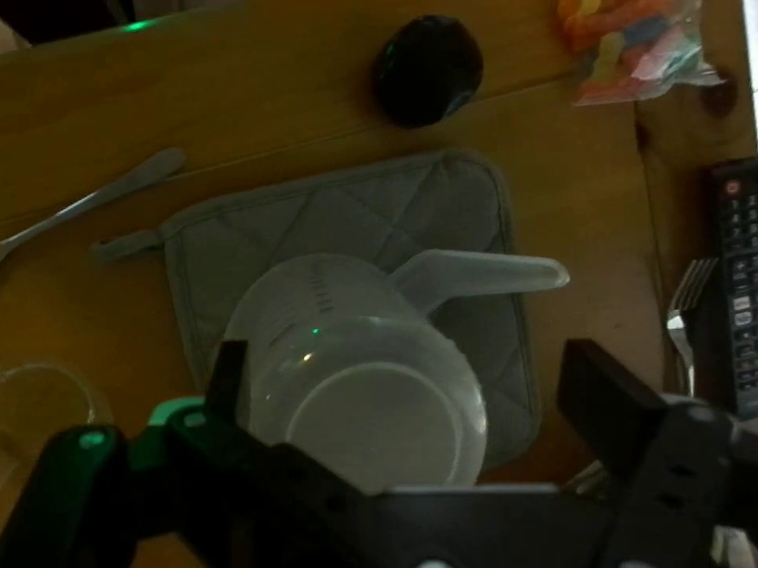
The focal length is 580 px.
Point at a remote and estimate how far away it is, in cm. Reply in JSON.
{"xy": [742, 178], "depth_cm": 35.0}
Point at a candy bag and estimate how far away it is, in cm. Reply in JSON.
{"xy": [633, 38], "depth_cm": 33.0}
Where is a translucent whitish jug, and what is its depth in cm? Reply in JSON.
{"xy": [360, 389], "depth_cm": 22.8}
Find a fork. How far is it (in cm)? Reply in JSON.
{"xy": [700, 269], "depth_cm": 36.3}
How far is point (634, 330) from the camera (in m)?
0.383
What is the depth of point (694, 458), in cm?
9.5
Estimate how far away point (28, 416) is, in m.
0.341
